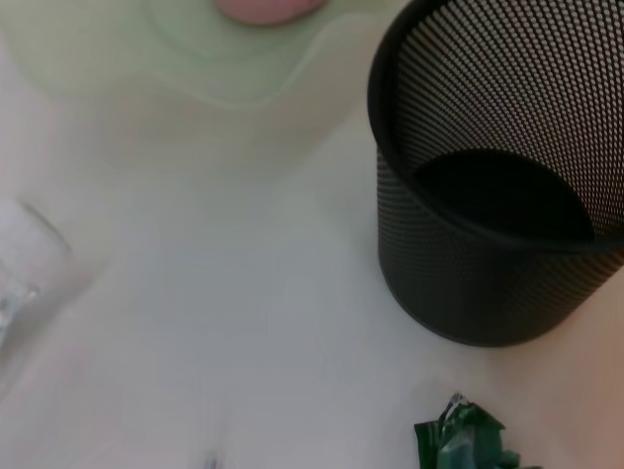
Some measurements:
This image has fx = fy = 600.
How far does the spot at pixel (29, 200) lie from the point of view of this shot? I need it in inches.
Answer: 10.4 in
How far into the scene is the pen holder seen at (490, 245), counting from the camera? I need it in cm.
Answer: 13.4 cm
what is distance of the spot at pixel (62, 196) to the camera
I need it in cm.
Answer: 26.4 cm
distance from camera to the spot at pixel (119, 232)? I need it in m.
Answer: 0.254 m
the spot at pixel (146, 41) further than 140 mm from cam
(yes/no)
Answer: yes
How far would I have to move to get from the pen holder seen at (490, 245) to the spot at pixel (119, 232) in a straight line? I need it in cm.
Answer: 17.0 cm
